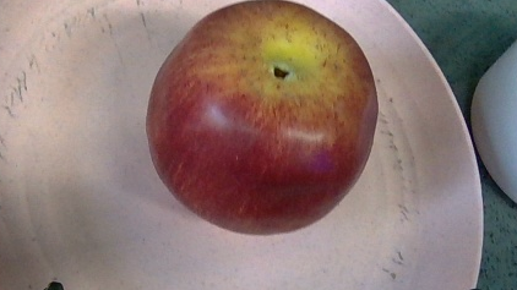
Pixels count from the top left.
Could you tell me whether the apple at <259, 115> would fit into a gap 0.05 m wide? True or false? False.
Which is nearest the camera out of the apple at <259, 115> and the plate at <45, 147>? The apple.
